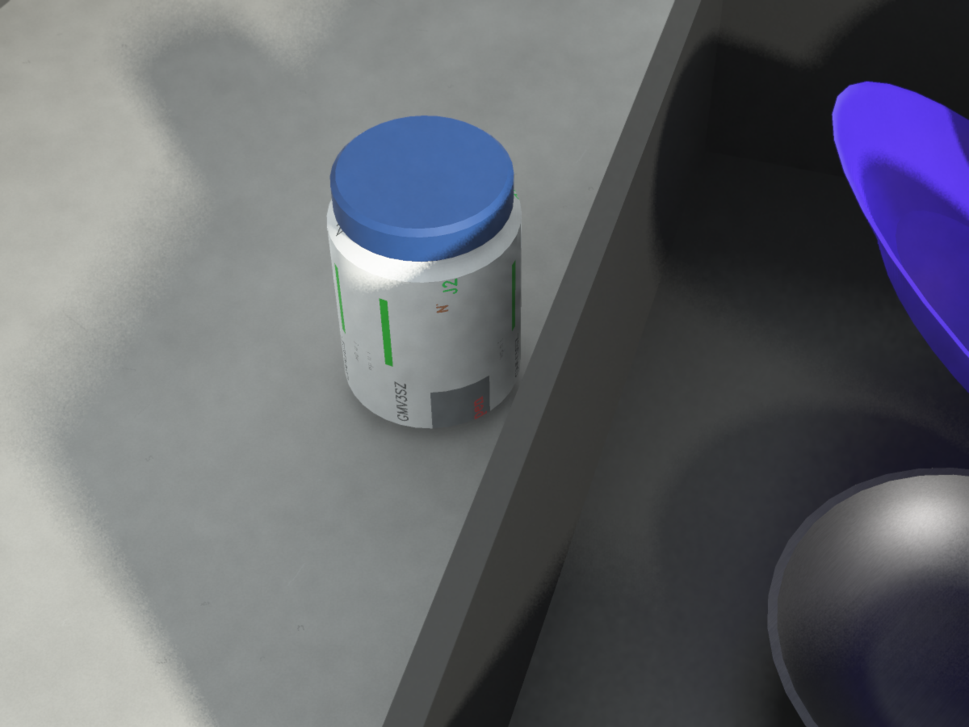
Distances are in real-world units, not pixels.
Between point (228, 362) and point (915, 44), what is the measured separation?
300mm

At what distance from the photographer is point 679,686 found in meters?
0.483

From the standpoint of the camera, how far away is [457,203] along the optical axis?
1.619 feet

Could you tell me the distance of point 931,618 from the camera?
0.495 meters

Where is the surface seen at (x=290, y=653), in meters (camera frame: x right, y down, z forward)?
(-0.065, 0.097, 0.497)

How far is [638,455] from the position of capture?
54.8 cm

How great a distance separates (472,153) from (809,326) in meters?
0.165

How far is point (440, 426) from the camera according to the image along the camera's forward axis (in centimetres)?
55.3

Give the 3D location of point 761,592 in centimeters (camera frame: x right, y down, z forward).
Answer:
(9.4, 7.8, 50.7)

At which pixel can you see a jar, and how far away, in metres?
(427,270), 0.497 metres

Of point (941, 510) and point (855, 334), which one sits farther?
point (855, 334)

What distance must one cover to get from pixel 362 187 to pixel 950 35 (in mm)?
249

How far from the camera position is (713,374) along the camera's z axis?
22.60 inches

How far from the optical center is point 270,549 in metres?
0.525

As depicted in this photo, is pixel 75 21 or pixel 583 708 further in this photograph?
pixel 75 21

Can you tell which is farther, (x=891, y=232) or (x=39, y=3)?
(x=39, y=3)

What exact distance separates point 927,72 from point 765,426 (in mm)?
165

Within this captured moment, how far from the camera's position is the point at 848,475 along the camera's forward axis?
0.540 meters
